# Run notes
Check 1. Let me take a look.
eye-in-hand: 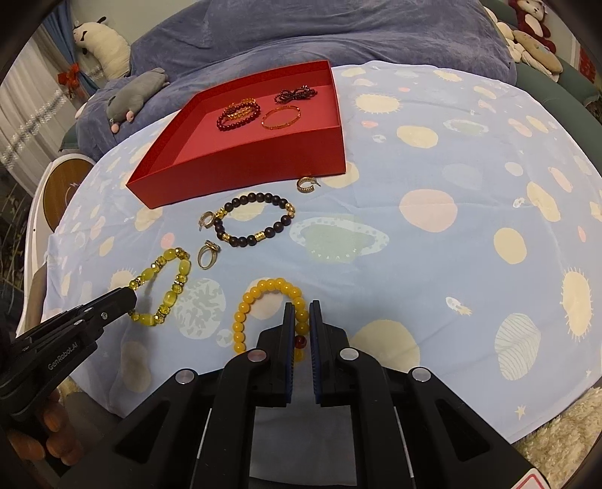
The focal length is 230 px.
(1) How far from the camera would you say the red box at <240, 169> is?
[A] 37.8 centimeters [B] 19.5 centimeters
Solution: [B]
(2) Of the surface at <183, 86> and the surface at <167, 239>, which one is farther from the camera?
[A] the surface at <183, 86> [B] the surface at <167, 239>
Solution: [A]
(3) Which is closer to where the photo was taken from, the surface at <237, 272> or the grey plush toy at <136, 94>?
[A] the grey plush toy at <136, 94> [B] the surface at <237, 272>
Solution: [B]
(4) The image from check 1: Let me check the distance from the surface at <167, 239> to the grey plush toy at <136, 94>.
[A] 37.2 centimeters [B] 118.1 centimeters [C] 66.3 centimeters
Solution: [B]
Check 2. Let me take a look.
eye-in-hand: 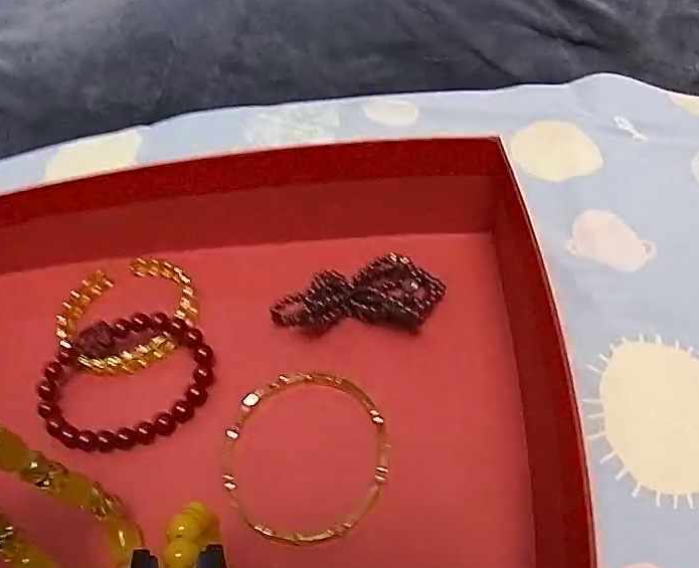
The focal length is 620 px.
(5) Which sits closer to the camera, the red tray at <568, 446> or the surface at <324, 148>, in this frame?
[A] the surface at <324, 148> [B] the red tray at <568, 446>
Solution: [B]
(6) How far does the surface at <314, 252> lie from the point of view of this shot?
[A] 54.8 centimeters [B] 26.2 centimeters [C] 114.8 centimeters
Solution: [B]
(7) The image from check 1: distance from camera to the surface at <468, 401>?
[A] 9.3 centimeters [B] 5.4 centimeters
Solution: [A]
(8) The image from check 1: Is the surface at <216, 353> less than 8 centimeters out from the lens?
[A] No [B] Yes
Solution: [A]
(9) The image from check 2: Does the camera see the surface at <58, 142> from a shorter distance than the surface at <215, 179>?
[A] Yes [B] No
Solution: [B]
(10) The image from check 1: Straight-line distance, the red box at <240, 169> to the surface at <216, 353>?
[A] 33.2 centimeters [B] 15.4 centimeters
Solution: [B]
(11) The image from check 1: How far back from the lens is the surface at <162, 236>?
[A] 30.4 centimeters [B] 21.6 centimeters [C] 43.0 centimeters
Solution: [B]
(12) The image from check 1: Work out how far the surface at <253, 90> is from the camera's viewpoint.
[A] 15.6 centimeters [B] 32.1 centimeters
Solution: [B]
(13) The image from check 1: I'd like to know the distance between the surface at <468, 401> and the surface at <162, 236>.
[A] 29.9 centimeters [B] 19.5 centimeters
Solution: [A]
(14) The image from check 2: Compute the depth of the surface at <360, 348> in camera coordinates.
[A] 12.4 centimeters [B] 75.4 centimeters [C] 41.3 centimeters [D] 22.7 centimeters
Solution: [D]
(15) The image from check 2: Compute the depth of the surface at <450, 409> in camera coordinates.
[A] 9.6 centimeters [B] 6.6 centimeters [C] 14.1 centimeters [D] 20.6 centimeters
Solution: [D]
